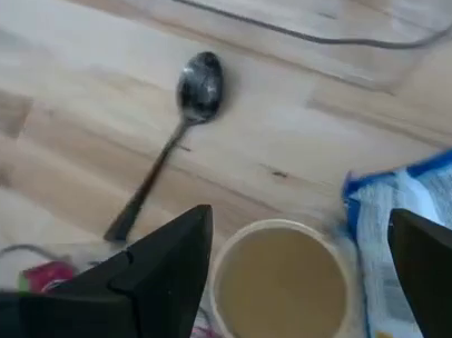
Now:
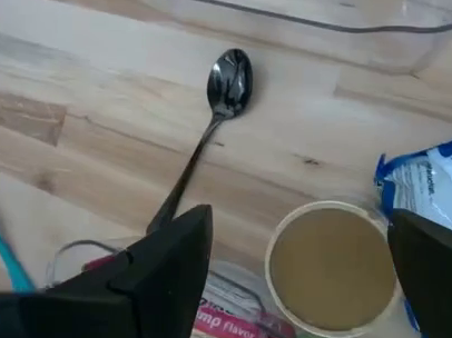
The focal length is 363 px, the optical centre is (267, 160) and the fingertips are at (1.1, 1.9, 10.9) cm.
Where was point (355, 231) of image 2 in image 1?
[307, 254]
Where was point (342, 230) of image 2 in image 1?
[293, 252]
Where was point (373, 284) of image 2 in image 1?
[322, 311]
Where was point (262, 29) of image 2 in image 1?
[238, 33]
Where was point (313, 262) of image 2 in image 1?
[261, 285]
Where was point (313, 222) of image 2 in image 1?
[265, 242]
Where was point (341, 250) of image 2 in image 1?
[291, 273]
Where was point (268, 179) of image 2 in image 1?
[234, 189]
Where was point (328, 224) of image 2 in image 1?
[281, 244]
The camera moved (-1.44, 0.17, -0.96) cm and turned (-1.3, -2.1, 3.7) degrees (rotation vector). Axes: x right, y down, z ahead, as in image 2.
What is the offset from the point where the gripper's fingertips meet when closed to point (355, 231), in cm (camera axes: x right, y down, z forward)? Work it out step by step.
Match in image 1: (307, 254)
Lens distortion: small
Without the rotation = (307, 254) rotated by (1.3, 2.1, -3.7) degrees = (326, 243)
Parallax in x = 326 - 355 = -29 px
Pixels from centre = 326 - 267 = 59 px
Depth = (focal length · move right - pixels from centre · move ahead) / parallax = (363 · (-1.44) - 59 · (-0.96)) / (-29) = (-522.72 - (-56.64)) / (-29) = -466.08 / (-29) = 16.1 cm
Right of the camera = (x - centre x) · depth / focal length = (355 - 267) · 16.1 / 363 = 3.9 cm
Down from the camera = (y - centre y) · depth / focal length = (231 - 160) · 16.1 / 363 = 3.1 cm
Offset = (right, down, depth) - fingertips = (3.9, 3.1, 16.1) - (1.1, 1.9, 10.9) = (2.8, 1.2, 5.2) cm
Would the fingertips close on that exact spot? no
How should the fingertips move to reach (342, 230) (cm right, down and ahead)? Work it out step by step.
Match in image 1: (293, 252)
Lens distortion: small
Without the rotation = (293, 252) rotated by (1.3, 2.1, -3.7) degrees = (312, 241)
Parallax in x = 312 - 342 = -30 px
Pixels from centre = 312 - 267 = 45 px
Depth = (focal length · move right - pixels from centre · move ahead) / parallax = (363 · (-1.44) - 45 · (-0.96)) / (-30) = (-522.72 - (-43.2)) / (-30) = -479.52 / (-30) = 16.0 cm
Right of the camera = (x - centre x) · depth / focal length = (342 - 267) · 16.0 / 363 = 3.3 cm
Down from the camera = (y - centre y) · depth / focal length = (230 - 160) · 16.0 / 363 = 3.1 cm
Offset = (right, down, depth) - fingertips = (3.3, 3.1, 16.0) - (1.1, 1.9, 10.9) = (2.2, 1.2, 5.1) cm
Would the fingertips close on that exact spot? no
